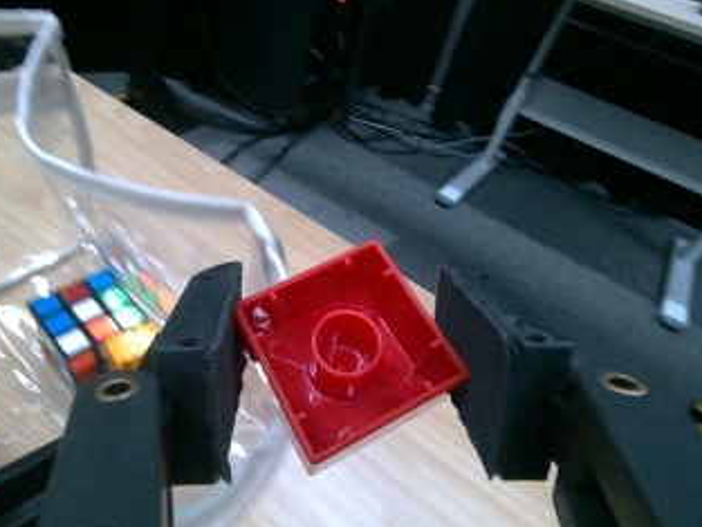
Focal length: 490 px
Q: Would you say the red brick at column 346, row 350 lies more than 0.068 meters from where the camera is?
A: yes
Q: Estimate the camera's range to the surface at column 635, row 285. No need to be exact.
A: The depth is 1.68 meters.
Q: Find the distance between the surface at column 135, row 119 and the camera. No need to be exact.
A: 0.56 meters or so.
Q: Compute the depth of the surface at column 308, row 193 in camera coordinates. No need to be exact.
A: 1.62 meters or so.
Q: Measure the straight-line distance from the surface at column 10, row 79 to the red brick at column 346, row 350. No need to be exact.
A: Roughly 0.30 meters in a straight line.
Q: is the camera less than 2 meters away from the surface at column 79, row 50
A: yes
Q: how far is the surface at column 135, row 119 from the surface at column 590, row 261 in real life
No need to be exact.
A: It's about 1.58 meters.
Q: Check whether the surface at column 272, row 200 lies at a greater depth than the surface at column 10, row 79.
A: yes
